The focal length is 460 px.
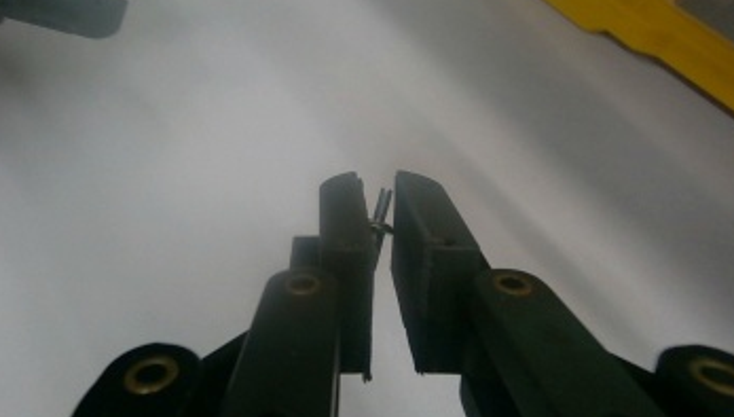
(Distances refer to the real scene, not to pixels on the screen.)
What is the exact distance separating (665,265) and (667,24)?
101mm

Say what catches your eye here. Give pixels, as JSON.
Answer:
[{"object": "tiny dark pin", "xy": [377, 210]}]

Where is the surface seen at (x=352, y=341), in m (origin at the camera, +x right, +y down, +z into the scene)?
(-0.003, 0.023, 0.080)

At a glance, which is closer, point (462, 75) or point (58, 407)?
point (58, 407)

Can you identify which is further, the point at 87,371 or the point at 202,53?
the point at 202,53

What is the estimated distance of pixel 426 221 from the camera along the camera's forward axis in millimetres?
85

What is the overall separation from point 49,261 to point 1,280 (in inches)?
0.90

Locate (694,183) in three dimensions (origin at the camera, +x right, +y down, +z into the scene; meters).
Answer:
(0.134, -0.011, 0.198)

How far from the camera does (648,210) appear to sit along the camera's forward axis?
19.4cm

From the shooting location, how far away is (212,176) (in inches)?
8.22

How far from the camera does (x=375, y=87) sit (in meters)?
0.224

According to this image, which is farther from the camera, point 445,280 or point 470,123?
point 470,123

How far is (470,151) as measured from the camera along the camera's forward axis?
208 millimetres

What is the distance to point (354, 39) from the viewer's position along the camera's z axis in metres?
0.236

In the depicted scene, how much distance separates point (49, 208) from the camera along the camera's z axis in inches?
8.11

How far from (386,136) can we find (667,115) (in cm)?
12.4

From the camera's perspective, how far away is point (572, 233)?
0.192m

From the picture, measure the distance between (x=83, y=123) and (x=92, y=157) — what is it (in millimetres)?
22
